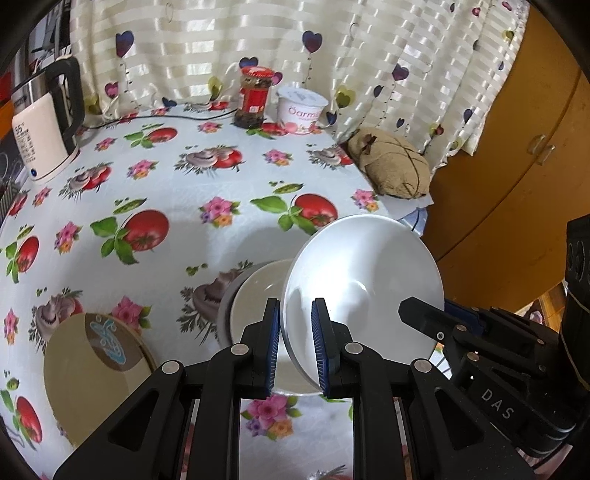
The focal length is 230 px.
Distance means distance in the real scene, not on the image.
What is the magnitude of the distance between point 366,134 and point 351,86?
160 millimetres

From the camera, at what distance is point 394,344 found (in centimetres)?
14.2

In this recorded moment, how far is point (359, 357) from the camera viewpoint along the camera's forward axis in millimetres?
71

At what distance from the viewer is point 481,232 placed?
26.59 inches

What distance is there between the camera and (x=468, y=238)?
0.740m

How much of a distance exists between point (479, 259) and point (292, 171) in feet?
2.798

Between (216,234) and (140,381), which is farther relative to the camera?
(216,234)

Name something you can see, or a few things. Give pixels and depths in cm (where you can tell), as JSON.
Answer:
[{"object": "white plate", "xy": [363, 284], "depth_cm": 16.4}, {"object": "bench", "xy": [192, 207], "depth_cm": 28.2}, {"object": "yoghurt tub", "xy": [301, 111], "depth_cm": 40.5}, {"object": "white kettle", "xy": [41, 129]}, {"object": "red-lidded jar", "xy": [254, 98], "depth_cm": 36.8}, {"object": "white bowl", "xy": [258, 307]}]

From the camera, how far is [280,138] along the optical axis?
433 millimetres

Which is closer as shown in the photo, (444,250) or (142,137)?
(142,137)

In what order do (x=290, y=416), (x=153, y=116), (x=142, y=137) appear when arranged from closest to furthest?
1. (x=290, y=416)
2. (x=142, y=137)
3. (x=153, y=116)

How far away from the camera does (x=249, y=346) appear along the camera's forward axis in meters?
0.079

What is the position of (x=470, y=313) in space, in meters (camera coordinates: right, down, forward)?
(0.120, 0.044, 0.115)

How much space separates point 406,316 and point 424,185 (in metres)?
0.619

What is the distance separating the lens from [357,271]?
161mm

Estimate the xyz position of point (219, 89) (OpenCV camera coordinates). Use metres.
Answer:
(-0.179, -0.382, 0.431)

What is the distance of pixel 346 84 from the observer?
1.699 feet

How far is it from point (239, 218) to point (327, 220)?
0.411 ft
